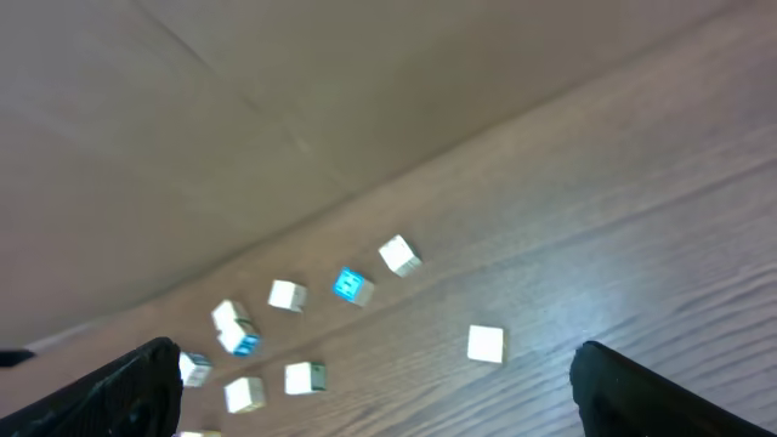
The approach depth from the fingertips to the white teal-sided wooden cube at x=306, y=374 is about 24.7 centimeters.
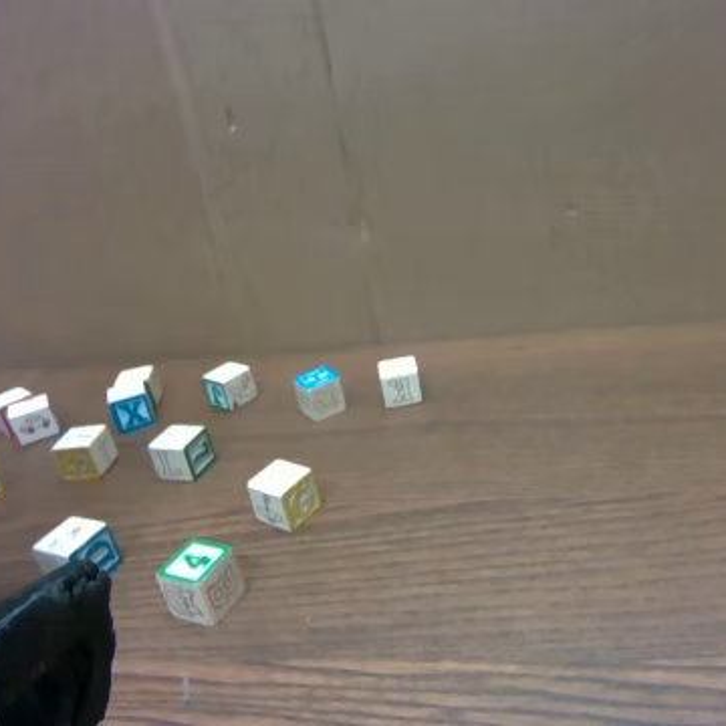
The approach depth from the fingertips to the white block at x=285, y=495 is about 25.2 centimeters.
